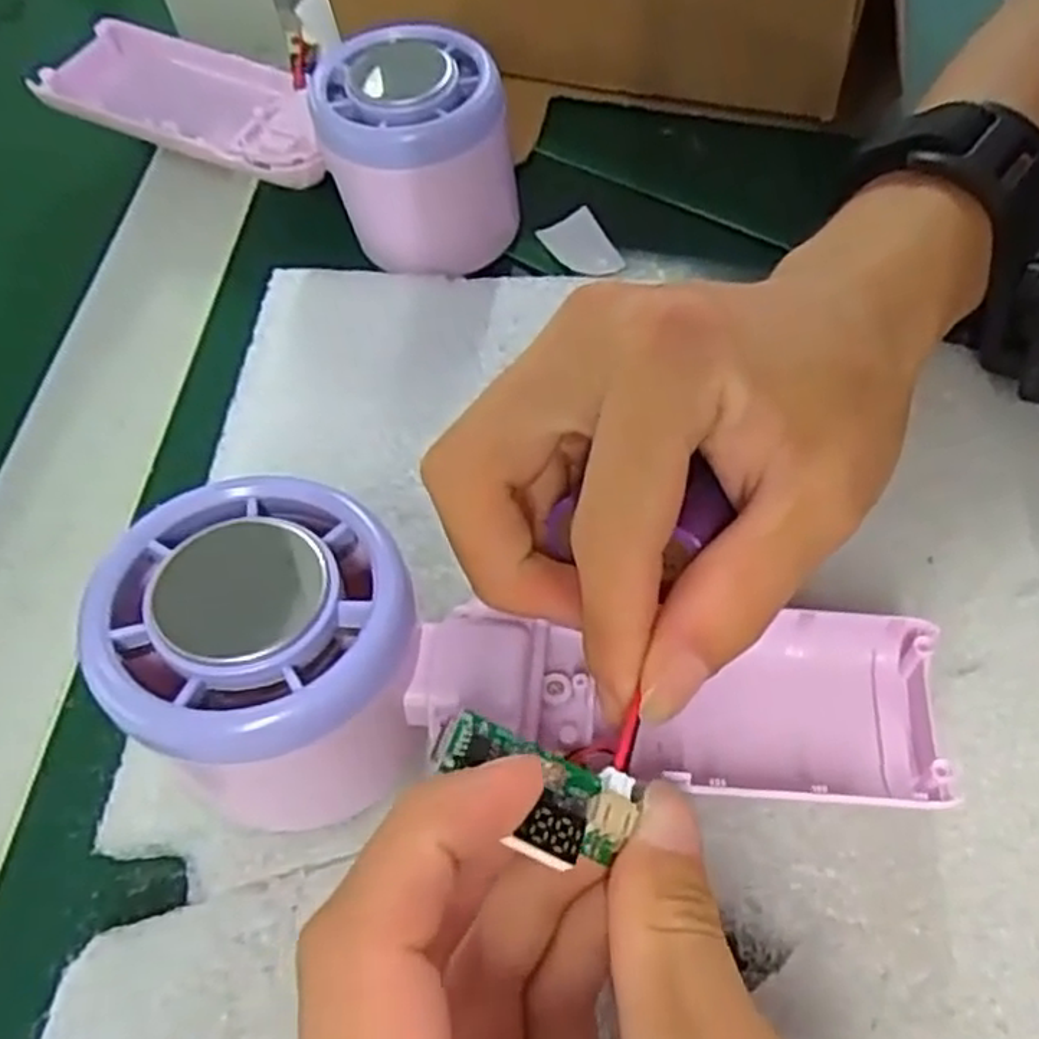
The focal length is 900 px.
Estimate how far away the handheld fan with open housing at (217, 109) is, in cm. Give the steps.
Edges: (30, 87), (505, 93)
True size ~ 15.3 cm
Apparent size = sqrt((505 - 30)**2 + (93 - 87)**2) = 475 px
Distance from the camera = focal length * true size / apparent size = 900 * 15.3 / 475 = 29.0 cm
